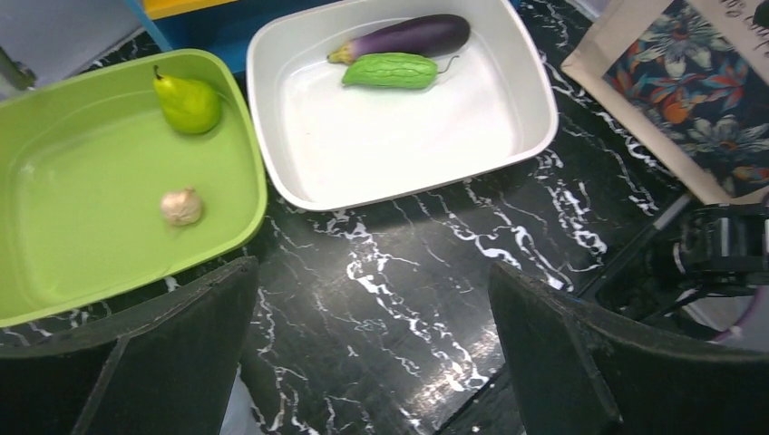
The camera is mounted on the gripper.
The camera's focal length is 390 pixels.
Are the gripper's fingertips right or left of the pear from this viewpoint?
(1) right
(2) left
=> 1
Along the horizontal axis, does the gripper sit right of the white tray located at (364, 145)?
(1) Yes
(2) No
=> 1
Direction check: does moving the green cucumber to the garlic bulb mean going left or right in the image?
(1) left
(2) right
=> 1
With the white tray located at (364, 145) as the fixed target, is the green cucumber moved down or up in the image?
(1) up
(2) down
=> 2
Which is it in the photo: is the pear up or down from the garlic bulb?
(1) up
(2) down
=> 1
